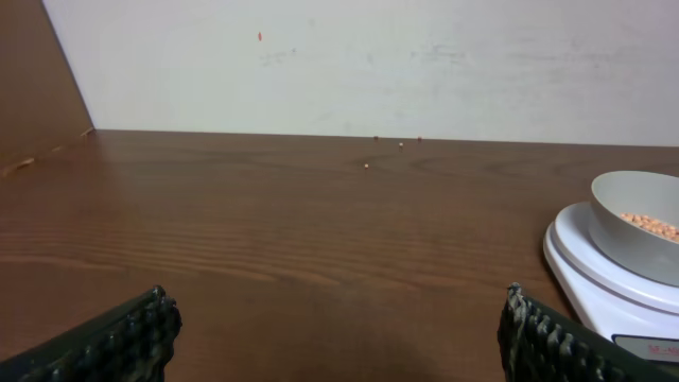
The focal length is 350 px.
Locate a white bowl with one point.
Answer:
(637,222)

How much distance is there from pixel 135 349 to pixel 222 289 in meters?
0.25

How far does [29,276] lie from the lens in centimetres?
32.9

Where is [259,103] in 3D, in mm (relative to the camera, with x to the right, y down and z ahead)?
(-147, -155, 606)

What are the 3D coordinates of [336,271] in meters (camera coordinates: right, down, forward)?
(-0.006, 0.077, 0.334)

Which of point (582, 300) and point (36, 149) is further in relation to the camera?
point (36, 149)

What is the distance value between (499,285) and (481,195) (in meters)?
0.16

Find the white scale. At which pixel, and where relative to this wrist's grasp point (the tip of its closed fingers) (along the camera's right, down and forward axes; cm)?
[605, 281], offset (21.3, 3.9, 17.9)

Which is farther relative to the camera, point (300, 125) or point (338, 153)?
point (300, 125)

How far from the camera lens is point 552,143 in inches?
23.15

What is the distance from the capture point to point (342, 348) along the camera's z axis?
0.26m

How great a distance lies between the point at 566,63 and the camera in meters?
0.53

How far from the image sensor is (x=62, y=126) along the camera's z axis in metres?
0.60

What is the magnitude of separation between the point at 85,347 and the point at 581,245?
35.2cm

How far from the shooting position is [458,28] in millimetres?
515

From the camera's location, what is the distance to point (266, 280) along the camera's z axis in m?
0.32

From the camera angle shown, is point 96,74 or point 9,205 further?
point 96,74

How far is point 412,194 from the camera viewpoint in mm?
451

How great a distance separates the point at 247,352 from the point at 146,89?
543 millimetres

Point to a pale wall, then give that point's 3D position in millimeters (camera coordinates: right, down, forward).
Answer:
(370, 64), at (45, -205, 554)
